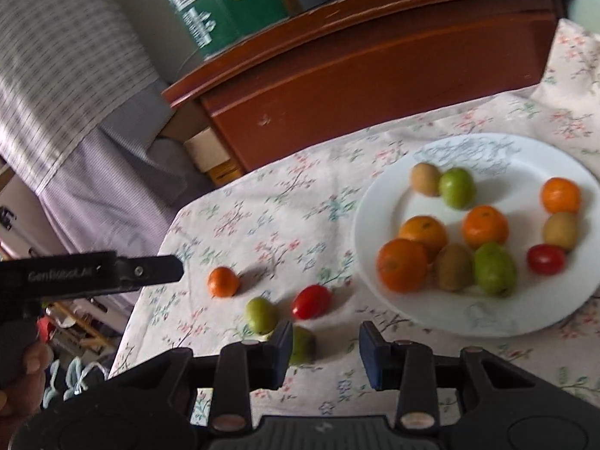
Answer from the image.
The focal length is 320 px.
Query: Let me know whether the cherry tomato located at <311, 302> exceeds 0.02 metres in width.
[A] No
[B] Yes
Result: [B] Yes
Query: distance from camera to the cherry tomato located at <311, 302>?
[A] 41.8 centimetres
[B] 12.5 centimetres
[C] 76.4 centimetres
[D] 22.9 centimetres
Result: [D] 22.9 centimetres
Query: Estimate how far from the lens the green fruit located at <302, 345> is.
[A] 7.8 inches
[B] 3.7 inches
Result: [A] 7.8 inches
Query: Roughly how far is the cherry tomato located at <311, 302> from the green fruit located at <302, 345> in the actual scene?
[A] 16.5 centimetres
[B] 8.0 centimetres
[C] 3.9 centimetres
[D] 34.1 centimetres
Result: [C] 3.9 centimetres
